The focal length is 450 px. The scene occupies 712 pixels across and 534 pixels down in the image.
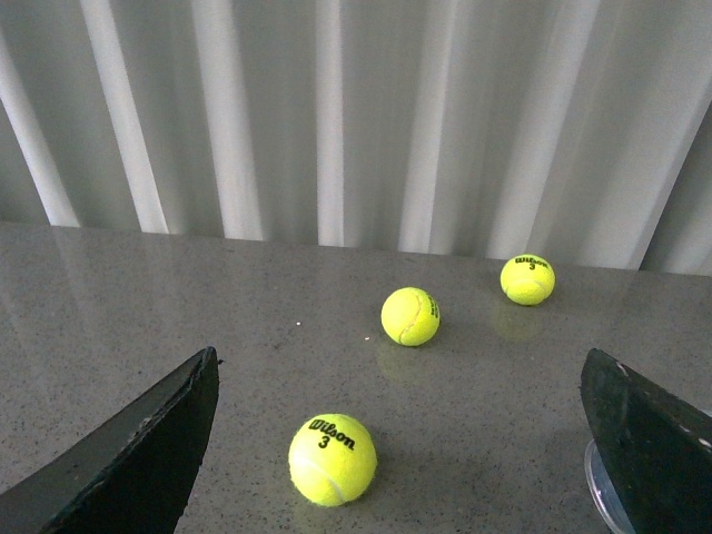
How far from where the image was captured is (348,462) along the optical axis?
0.329 m

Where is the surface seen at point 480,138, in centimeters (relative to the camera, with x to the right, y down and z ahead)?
(17.6, -19.1, 62.6)

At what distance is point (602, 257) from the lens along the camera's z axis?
2.332 ft

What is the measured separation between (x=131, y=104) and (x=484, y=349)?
56.6 centimetres

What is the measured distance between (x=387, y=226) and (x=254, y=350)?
31.6 centimetres

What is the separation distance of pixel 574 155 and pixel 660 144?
0.109 meters

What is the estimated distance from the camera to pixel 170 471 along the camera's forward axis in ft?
0.258

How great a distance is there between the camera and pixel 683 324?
58.6 centimetres

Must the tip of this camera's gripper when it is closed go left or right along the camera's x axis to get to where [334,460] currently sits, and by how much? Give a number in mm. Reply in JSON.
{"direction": "left", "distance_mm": 25}

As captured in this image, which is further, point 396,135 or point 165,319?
point 396,135

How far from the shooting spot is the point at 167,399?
0.079 metres

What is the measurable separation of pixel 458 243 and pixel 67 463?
27.33 inches

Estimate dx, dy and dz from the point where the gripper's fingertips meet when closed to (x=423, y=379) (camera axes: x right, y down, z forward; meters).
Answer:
(0.063, 0.092, 0.372)

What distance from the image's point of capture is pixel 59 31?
23.31 inches

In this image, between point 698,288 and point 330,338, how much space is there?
0.571 meters

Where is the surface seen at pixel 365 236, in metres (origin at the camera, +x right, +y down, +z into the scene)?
(0.016, -0.060, 0.720)

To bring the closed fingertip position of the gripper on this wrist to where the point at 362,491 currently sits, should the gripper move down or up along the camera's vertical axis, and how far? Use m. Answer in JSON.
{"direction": "down", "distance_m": 0.145}

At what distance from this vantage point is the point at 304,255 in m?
0.699

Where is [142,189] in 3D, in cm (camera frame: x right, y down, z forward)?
(-33.2, -13.1, 68.9)

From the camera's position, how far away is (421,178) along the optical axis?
2.137ft

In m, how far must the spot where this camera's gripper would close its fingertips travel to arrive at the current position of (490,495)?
0.323

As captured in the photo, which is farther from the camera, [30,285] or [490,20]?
[30,285]

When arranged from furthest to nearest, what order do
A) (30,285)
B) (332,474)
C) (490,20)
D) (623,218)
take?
1. (623,218)
2. (30,285)
3. (490,20)
4. (332,474)

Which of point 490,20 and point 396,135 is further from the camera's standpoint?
point 396,135

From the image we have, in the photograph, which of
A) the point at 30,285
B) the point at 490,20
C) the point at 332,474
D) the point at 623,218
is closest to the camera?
the point at 332,474

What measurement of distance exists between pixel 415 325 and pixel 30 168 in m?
0.643

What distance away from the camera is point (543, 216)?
2.205 ft
